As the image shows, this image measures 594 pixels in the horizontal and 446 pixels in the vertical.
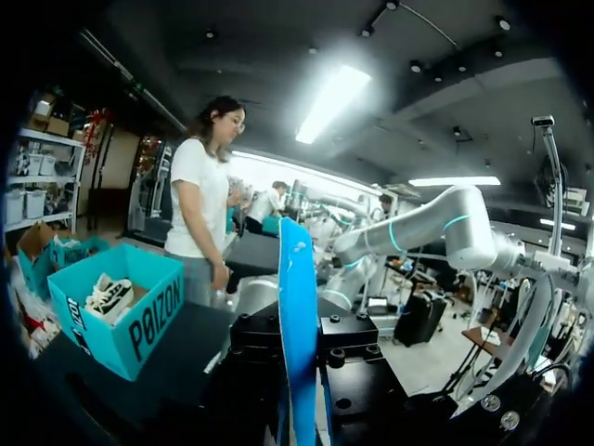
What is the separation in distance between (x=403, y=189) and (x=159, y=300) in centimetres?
493.3

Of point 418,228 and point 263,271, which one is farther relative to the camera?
point 263,271

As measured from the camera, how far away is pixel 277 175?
4.189 metres

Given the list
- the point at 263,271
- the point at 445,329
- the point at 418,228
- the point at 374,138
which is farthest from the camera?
the point at 374,138

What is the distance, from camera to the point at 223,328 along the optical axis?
1.755ft

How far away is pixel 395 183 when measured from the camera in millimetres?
4488

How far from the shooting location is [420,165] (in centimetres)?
335.5

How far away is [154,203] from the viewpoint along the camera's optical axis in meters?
3.308

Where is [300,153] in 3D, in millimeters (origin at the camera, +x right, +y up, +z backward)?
(-43, 1691, -4270)

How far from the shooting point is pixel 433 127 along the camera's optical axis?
2.194 metres

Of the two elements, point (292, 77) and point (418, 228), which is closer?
point (418, 228)

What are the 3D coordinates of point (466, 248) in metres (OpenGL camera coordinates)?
(0.330, -0.042, -0.291)

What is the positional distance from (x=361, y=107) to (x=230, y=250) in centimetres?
239.1

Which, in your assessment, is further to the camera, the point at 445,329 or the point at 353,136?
the point at 353,136

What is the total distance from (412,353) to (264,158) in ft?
14.166

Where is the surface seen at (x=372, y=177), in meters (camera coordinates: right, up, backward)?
(1.723, 1.242, -4.475)

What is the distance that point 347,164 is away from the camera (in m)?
4.391

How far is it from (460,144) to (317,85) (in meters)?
2.452

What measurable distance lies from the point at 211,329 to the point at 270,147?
423.7cm

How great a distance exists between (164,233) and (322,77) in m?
2.435

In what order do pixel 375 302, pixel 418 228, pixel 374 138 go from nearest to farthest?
pixel 418 228
pixel 375 302
pixel 374 138

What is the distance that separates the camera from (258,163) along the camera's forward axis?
13.552ft

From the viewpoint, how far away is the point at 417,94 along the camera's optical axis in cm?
146.2
